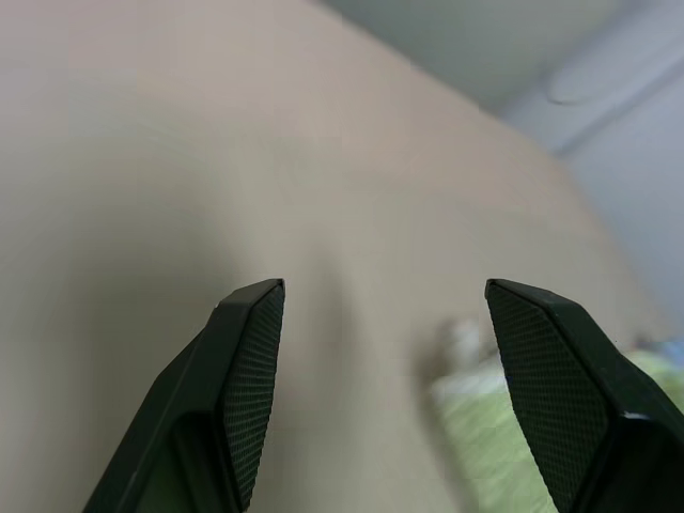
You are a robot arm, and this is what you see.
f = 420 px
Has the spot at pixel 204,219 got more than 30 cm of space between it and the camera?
Nope.

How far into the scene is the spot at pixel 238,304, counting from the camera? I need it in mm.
In this image, the depth of the spot at pixel 238,304 is roughly 78 mm.

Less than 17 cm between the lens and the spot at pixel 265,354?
Yep.

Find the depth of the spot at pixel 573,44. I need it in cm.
The spot at pixel 573,44 has a depth from the camera of 83.8 cm.

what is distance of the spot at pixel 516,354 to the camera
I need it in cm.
In camera coordinates, the spot at pixel 516,354 has a depth of 8.6 cm.

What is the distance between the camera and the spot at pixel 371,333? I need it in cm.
Measured from the camera, the spot at pixel 371,333 is 17.6 cm away.

